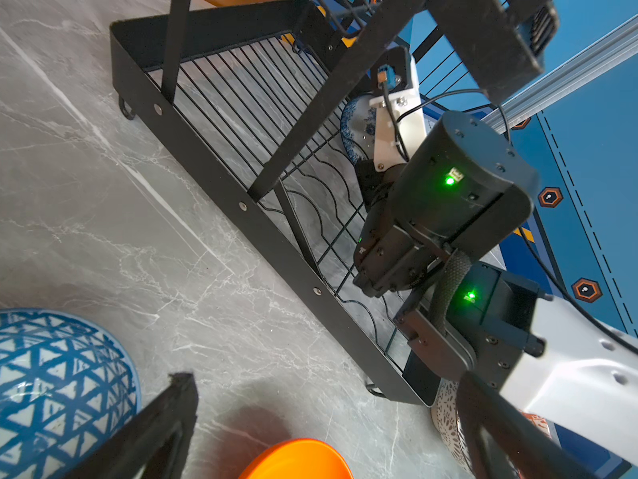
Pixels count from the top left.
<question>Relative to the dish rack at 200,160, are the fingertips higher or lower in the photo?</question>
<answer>lower</answer>
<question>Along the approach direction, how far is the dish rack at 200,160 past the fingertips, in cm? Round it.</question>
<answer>18 cm</answer>
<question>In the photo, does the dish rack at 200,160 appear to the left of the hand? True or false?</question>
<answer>true</answer>
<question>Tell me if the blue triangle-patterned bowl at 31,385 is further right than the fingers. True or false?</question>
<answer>false</answer>
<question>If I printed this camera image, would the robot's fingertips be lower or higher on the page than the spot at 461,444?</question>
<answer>higher</answer>
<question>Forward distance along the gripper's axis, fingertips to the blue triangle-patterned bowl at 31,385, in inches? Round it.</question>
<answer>2 in</answer>
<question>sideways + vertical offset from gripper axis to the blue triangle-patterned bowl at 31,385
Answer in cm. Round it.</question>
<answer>left by 18 cm, then down by 6 cm</answer>
